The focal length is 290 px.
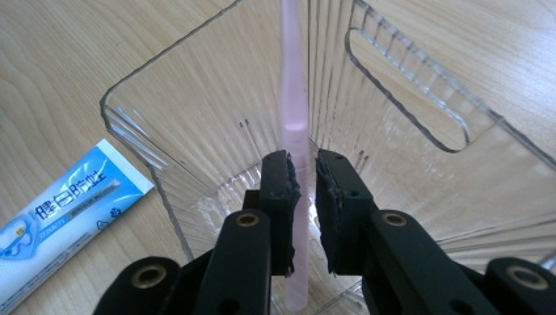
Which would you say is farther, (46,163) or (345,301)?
(46,163)

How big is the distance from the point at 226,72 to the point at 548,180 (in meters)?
0.106

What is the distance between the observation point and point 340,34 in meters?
0.104

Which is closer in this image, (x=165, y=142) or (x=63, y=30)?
(x=165, y=142)

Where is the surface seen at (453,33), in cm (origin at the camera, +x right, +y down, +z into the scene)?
(13.8, -9.7, 22.2)

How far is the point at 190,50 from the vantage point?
0.101 meters

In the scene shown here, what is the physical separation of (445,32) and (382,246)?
0.228 meters

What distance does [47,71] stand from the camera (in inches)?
10.21

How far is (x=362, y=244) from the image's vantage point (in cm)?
7.6

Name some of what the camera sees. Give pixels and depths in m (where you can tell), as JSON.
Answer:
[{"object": "holder", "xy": [407, 118]}, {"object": "toothbrush", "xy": [293, 112], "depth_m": 0.095}]

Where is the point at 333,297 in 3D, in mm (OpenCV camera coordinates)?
(31, 78, 157)

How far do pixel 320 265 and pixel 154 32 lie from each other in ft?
0.806

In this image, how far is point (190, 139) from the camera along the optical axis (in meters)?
0.135

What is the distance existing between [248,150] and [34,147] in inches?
7.29

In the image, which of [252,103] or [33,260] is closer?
[252,103]

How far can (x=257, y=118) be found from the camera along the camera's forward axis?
0.502 ft

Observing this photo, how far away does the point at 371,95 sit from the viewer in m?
0.106

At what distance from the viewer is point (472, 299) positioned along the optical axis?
4.7cm
